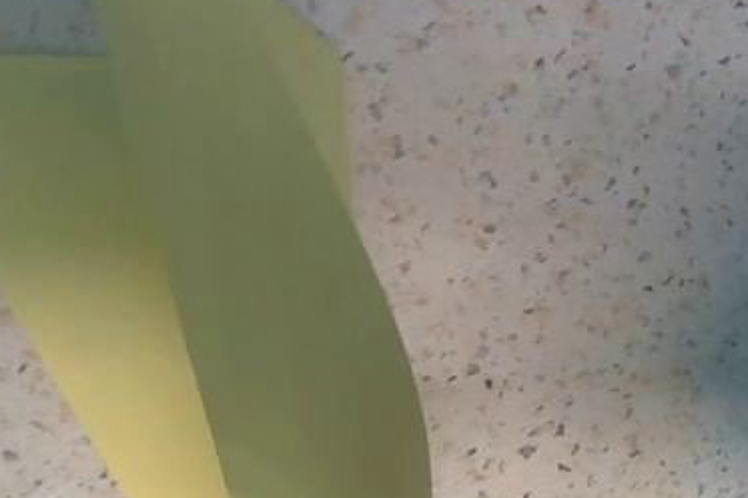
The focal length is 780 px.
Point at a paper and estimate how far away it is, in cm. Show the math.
Pixel: (147, 195)
Edge pixels: (33, 337), (345, 146)
Apparent size = √((345 − 33)² + (337 − 146)²) = 366 px
True size ≈ 7.0 cm
Depth = focal length × true size / apparent size = 780 × 7.0 / 366 = 14.9 cm
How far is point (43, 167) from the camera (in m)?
0.139
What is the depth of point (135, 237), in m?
0.146
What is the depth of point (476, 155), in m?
0.167
